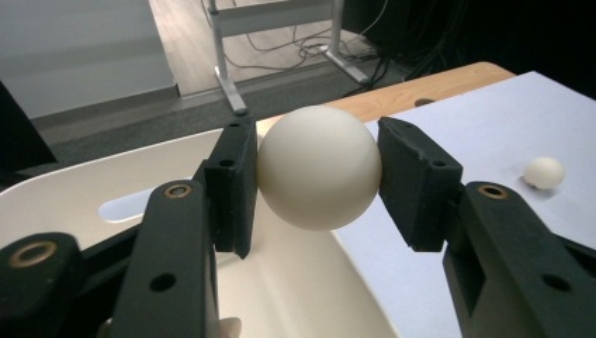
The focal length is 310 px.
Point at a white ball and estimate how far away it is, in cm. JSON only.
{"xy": [319, 168], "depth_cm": 10.3}
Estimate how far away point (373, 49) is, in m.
2.209
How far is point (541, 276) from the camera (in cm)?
5.4
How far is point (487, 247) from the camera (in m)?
0.063
